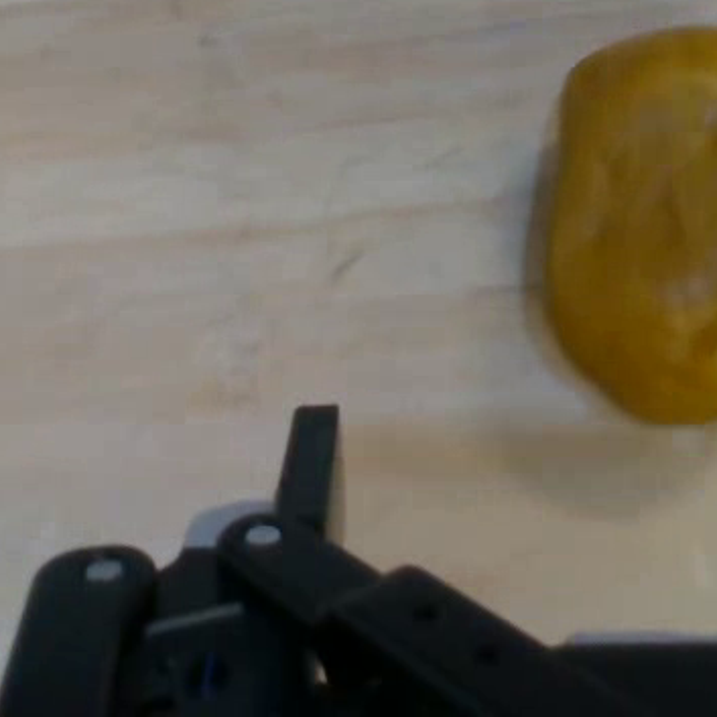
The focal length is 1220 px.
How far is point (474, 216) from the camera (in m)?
0.339
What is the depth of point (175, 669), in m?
0.117
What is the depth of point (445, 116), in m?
0.346
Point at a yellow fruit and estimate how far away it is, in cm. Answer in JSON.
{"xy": [667, 244], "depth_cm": 28.5}
